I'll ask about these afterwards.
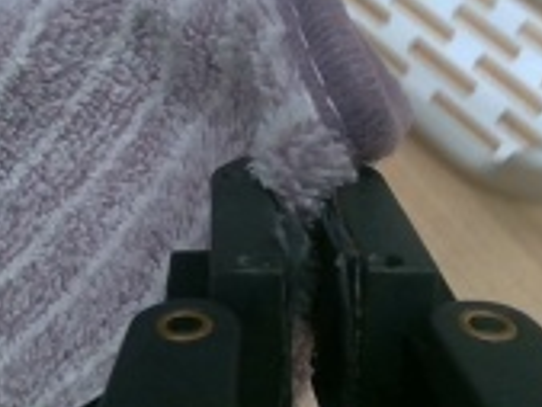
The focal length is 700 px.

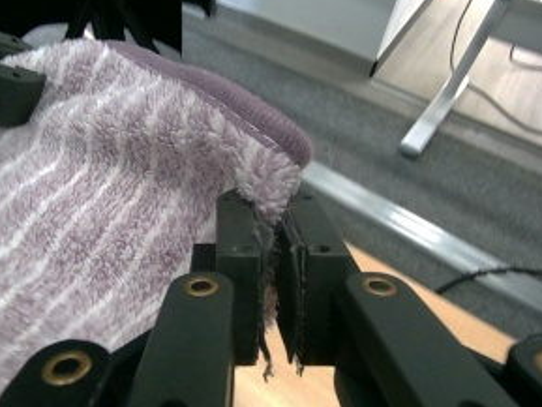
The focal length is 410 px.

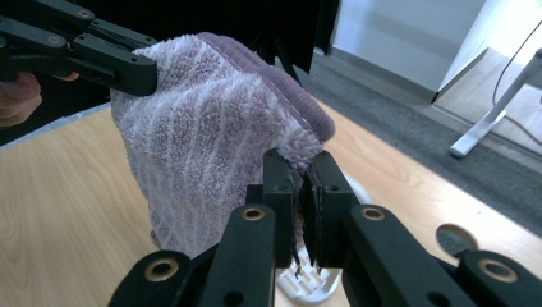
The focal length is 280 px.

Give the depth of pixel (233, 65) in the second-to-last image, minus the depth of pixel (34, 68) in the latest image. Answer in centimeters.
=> 146.5 centimeters
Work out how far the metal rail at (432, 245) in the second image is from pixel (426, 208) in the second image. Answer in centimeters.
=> 12.4 centimeters
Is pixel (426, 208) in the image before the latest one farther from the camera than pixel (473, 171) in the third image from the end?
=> yes
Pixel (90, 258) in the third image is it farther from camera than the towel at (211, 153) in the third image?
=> yes
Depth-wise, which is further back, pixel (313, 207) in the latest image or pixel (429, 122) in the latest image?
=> pixel (429, 122) in the latest image
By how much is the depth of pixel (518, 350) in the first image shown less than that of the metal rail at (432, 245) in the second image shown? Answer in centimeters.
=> 113.4 centimeters
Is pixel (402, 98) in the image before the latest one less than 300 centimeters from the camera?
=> yes
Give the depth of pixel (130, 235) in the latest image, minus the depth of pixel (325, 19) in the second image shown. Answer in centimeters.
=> -120.1 centimeters
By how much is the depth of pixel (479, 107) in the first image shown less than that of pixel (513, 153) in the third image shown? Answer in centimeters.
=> 116.7 centimeters
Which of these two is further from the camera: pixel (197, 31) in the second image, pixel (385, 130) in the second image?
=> pixel (197, 31) in the second image
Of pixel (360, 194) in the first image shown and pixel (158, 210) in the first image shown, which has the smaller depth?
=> pixel (360, 194) in the first image shown
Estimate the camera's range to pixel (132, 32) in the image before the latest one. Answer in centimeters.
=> 132.6 centimeters
